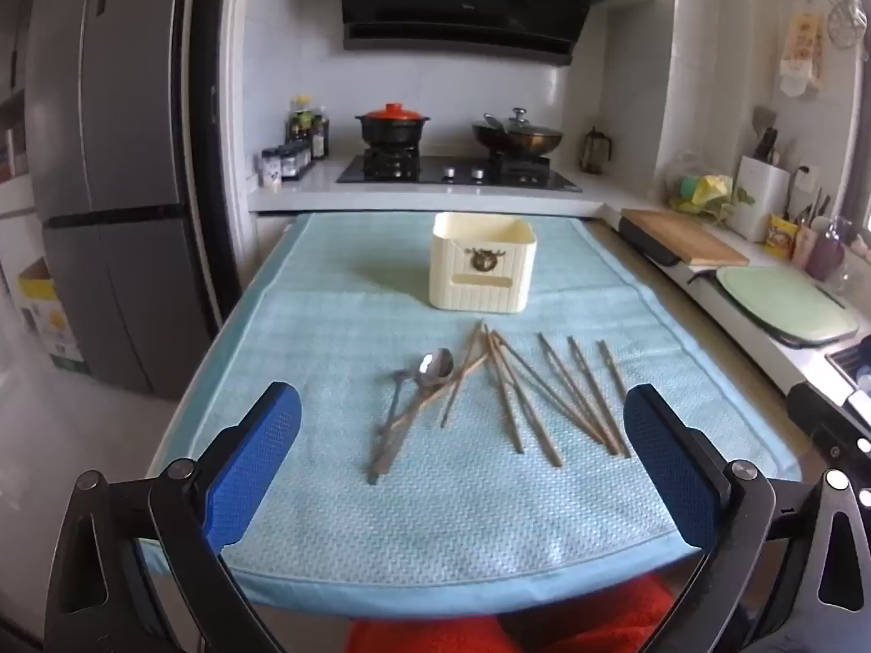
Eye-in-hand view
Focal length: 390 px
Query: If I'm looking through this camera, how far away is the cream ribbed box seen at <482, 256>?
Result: 58.1 centimeters from the camera.
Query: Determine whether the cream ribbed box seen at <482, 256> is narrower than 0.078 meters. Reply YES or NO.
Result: NO
